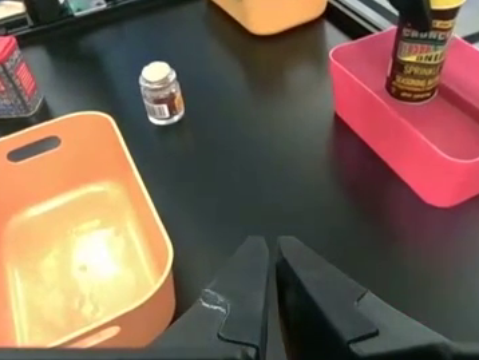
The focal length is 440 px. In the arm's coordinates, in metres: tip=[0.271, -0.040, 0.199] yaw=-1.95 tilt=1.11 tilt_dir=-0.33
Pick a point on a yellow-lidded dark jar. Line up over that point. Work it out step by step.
Yellow-lidded dark jar: at (426, 39)
Where the gripper would land: below the picture
Offset right in the picture ≈ 0.138 m
Offset up in the picture ≈ 0.277 m
Picture right, in the arm's axes = (cos(yaw), sin(yaw)) = (cos(-1.95), sin(-1.95)) = (-0.370, -0.929)
Picture up, in the arm's axes = (-sin(yaw), cos(yaw)) = (0.929, -0.370)
Move = offset right * picture right + offset up * picture up = 0.138 * (-0.370, -0.929) + 0.277 * (0.929, -0.370) = (0.206, -0.231) m
Goal = tip + move = (0.271, -0.040) + (0.206, -0.231) = (0.477, -0.271) m
Distance to move = sqrt(0.206^2 + (-0.231)^2) = 0.310 m
Already lined up (within 0.02 m)? 0.310 >= 0.02, so no
